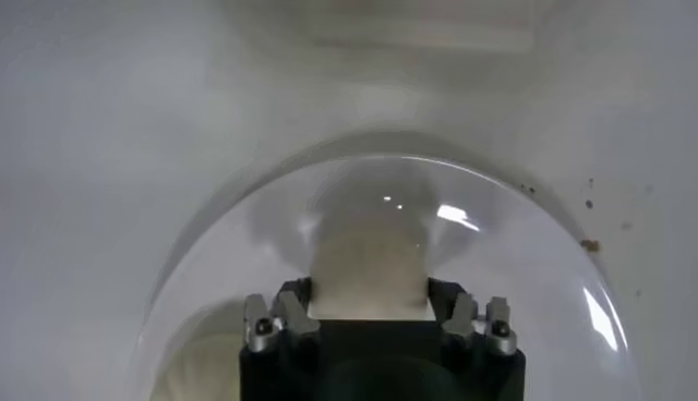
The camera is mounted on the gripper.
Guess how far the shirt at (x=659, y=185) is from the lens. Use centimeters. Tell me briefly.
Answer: I can't tell, because I don't see any shirt.
